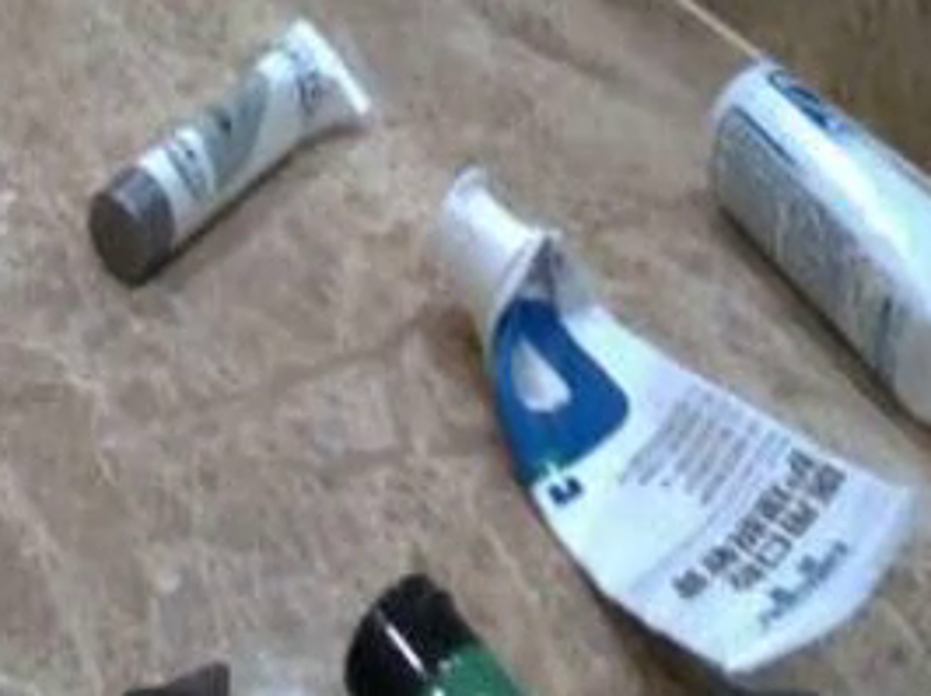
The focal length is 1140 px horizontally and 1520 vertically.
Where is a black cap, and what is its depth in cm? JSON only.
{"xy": [404, 648], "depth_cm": 21.7}
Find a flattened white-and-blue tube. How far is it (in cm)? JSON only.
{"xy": [663, 452], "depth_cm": 27.7}
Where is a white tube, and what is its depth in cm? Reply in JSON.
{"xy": [897, 274], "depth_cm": 31.0}
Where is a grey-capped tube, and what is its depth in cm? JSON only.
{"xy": [218, 145], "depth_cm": 33.6}
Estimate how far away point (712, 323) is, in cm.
34.1
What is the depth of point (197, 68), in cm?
41.6
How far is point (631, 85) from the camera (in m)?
0.447
